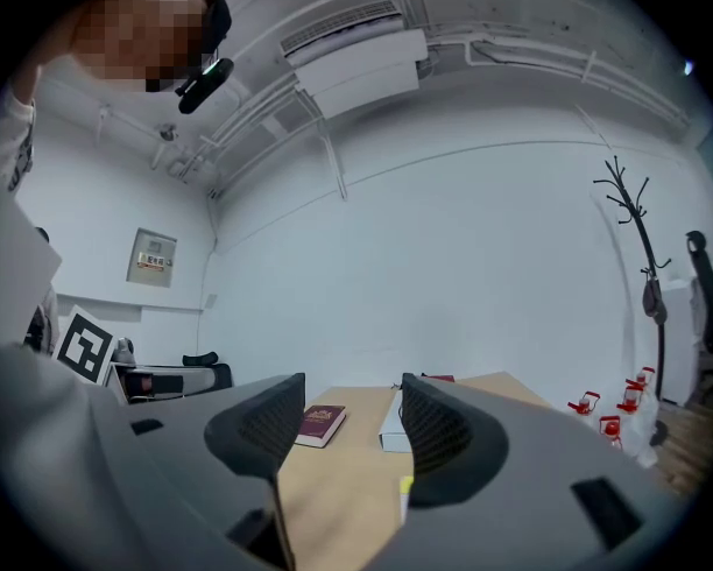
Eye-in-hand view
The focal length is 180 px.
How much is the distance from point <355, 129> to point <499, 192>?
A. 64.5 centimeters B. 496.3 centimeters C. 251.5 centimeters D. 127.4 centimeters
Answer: D
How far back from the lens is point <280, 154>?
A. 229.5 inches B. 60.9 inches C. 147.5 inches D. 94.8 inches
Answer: B
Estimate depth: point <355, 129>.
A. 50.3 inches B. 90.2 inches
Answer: A
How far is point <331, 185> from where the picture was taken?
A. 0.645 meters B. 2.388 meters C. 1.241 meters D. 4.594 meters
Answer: C
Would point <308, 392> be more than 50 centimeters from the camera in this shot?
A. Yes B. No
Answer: A
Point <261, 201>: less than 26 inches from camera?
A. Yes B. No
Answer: B
